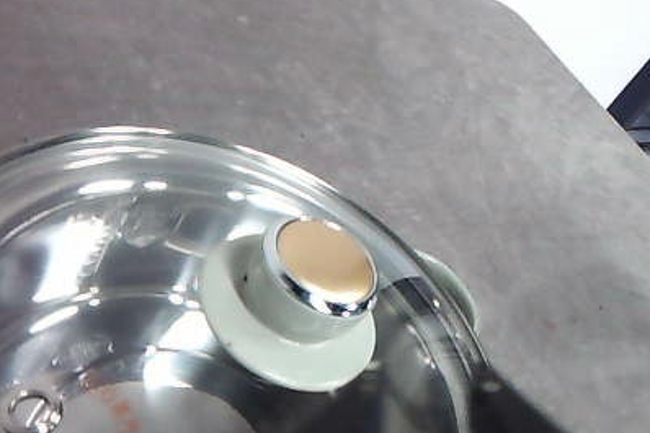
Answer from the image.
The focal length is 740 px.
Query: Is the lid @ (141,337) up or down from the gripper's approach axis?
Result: Down.
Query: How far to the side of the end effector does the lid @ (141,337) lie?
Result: Left by 12.3 centimeters.
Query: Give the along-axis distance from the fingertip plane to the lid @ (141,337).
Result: 16.9 centimeters.
